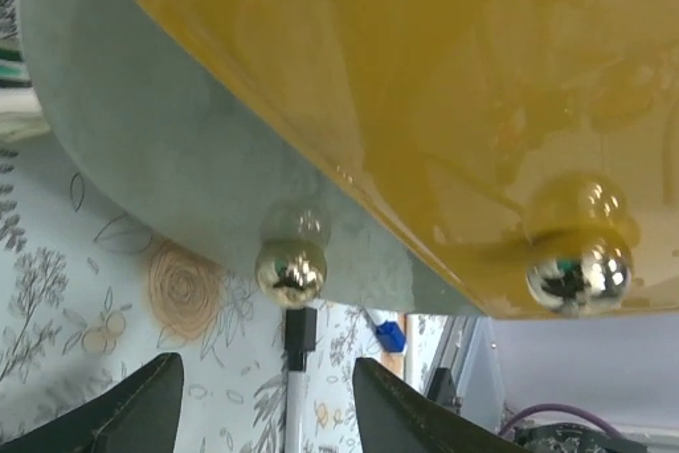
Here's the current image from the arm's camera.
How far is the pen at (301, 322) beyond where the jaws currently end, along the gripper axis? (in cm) 8.0 cm.
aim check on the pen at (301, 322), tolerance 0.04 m No.
